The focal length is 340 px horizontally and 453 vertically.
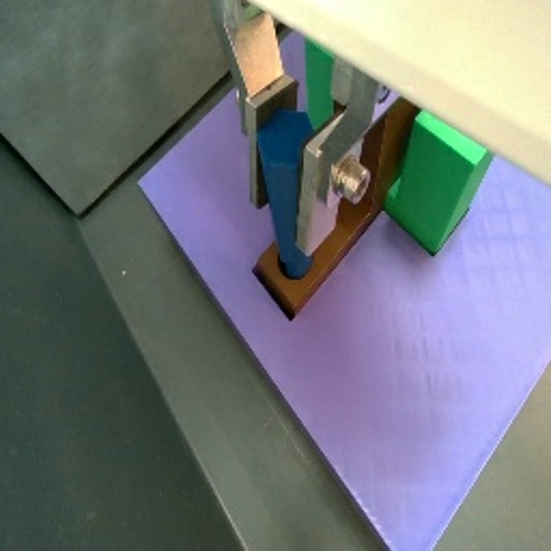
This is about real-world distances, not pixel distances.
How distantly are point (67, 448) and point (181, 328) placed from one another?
0.353ft

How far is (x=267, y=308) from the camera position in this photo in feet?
0.615

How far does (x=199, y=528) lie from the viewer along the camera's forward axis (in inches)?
7.16

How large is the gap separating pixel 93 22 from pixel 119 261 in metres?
0.153

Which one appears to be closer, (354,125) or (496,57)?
(496,57)

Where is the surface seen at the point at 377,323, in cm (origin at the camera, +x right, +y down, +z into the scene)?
(5.7, 1.8, 17.5)

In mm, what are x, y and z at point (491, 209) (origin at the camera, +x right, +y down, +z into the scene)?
(125, -29, 187)

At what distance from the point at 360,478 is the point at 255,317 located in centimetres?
8.0

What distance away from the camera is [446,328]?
0.169 meters

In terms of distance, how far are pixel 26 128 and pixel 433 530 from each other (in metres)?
0.346

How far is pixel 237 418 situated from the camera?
22.1 centimetres

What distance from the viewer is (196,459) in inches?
8.53

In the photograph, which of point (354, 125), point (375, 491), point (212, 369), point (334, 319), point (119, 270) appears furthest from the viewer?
point (119, 270)

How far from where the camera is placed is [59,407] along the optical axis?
6.31 inches

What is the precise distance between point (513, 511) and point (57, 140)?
0.377 m

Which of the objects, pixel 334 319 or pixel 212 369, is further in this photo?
pixel 212 369

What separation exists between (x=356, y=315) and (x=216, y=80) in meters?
0.237

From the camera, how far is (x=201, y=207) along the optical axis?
218mm

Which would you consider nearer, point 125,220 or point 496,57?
point 496,57

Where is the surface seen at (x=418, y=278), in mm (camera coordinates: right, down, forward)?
(80, 0, 180)

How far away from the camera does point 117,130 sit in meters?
0.300

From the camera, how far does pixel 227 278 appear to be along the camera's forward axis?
0.198 m

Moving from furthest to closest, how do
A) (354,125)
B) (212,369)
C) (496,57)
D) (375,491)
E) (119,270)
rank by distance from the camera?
(119,270) → (212,369) → (375,491) → (354,125) → (496,57)
